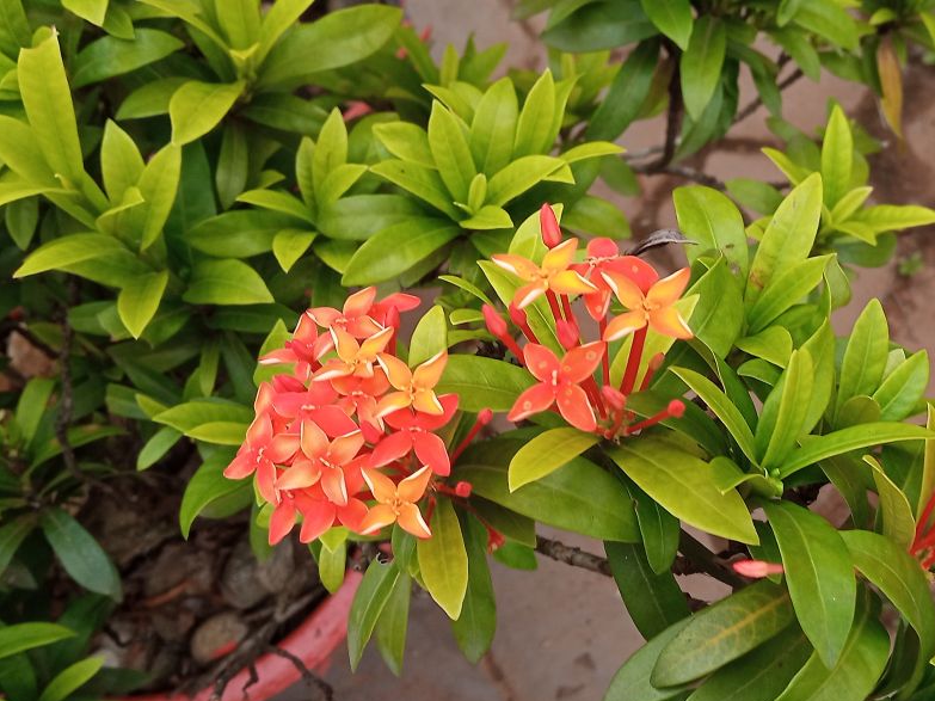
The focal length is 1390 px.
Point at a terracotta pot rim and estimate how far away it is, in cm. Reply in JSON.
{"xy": [266, 670], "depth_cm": 82.6}
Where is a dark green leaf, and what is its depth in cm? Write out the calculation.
Position in the image: (816, 576)
Endpoints: (793, 504), (837, 660)
Size in the image = √((837 − 793)² + (660 − 504)²) = 162 px
Physical size ≈ 5.7 cm
Distance = focal length × physical size / size in the image = 1390 × 5.7 / 162 = 48.9 cm
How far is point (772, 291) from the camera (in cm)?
56.8
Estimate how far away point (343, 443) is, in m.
0.459
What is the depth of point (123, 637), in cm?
87.3
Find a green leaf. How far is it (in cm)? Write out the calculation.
Position in the image: (552, 492)
Endpoints: (460, 459), (638, 527)
Size in the image = √((638 − 460)² + (527 − 459)²) = 191 px
Physical size ≈ 7.1 cm
Distance = focal length × physical size / size in the image = 1390 × 7.1 / 191 = 51.7 cm
